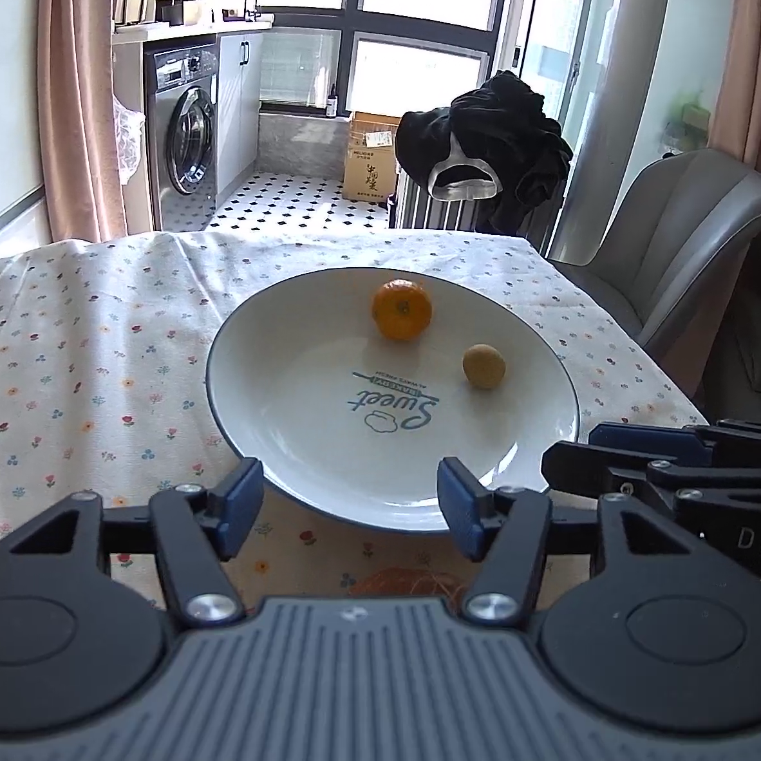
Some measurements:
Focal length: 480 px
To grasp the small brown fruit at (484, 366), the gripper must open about 2.8 cm.
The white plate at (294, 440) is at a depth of 25.2 cm.
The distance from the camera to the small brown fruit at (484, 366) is 29.2 cm.
